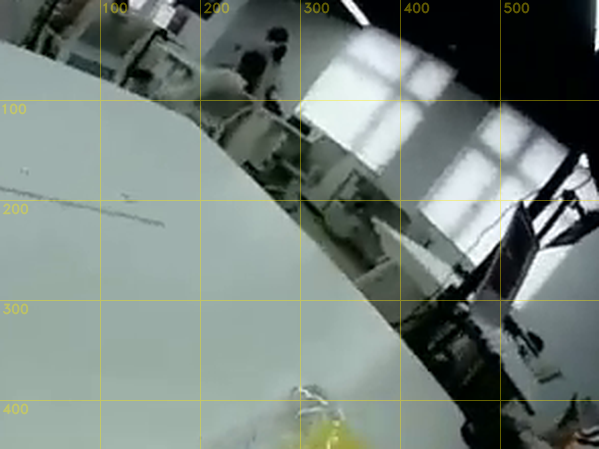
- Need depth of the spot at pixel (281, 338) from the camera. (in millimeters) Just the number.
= 441
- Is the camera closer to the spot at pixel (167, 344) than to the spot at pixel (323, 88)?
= yes
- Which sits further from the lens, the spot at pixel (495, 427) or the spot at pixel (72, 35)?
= spot at pixel (72, 35)
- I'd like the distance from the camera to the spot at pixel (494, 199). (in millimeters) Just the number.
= 4536
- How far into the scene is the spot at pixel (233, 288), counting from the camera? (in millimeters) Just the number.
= 458
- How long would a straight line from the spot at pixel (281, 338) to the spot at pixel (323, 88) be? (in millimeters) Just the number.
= 5618
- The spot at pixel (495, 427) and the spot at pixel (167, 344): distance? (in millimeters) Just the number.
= 586
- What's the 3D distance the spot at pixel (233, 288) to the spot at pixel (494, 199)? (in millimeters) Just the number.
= 4691
